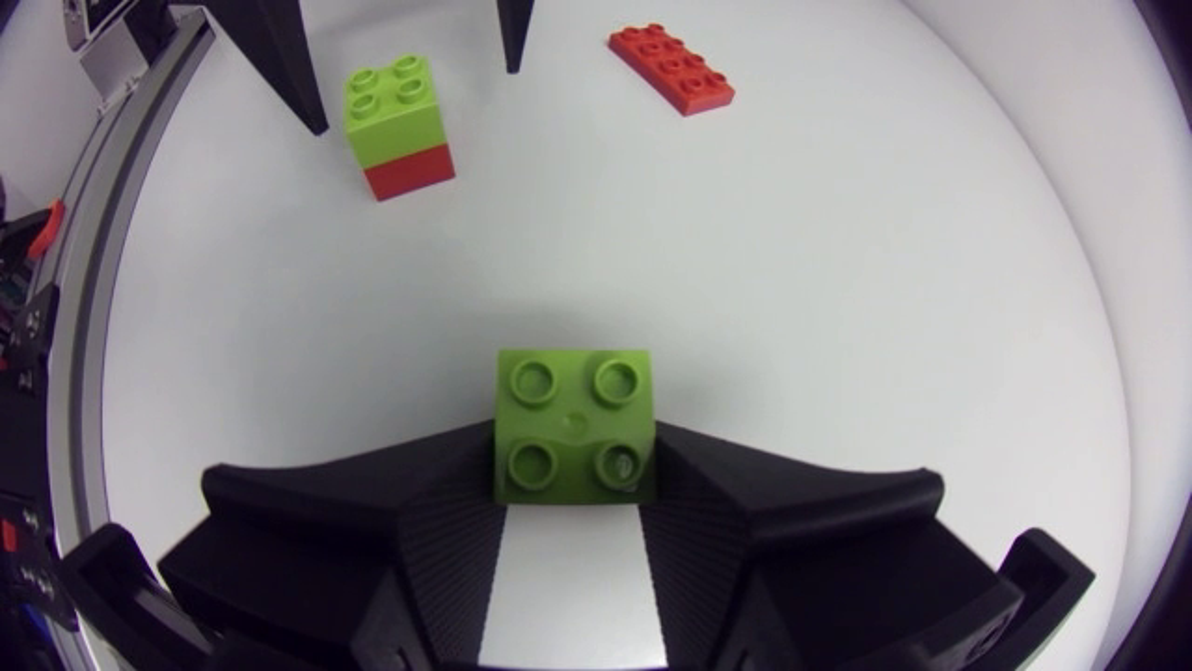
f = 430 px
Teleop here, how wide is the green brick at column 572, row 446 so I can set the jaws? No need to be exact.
3 cm.
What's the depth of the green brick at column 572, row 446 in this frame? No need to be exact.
8 cm.
